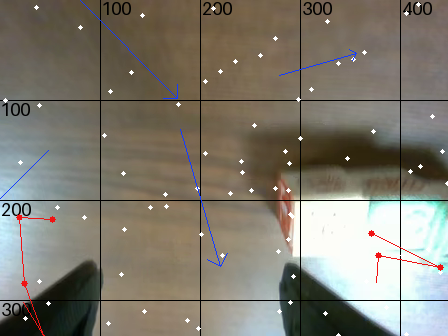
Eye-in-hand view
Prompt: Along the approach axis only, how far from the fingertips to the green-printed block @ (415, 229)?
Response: about 3.3 cm

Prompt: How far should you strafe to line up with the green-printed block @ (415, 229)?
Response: 9.6 cm right

